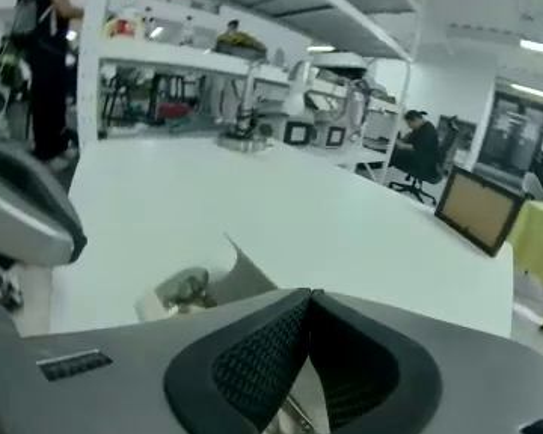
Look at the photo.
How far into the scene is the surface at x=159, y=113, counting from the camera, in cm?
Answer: 180.9 cm.
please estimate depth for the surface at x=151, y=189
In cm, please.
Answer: 36.2 cm.
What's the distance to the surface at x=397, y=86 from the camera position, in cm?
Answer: 367.7 cm.
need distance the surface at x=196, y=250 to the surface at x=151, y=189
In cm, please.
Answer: 17.7 cm.
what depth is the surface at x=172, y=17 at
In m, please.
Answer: 4.472 m.
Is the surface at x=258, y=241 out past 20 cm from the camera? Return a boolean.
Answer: True
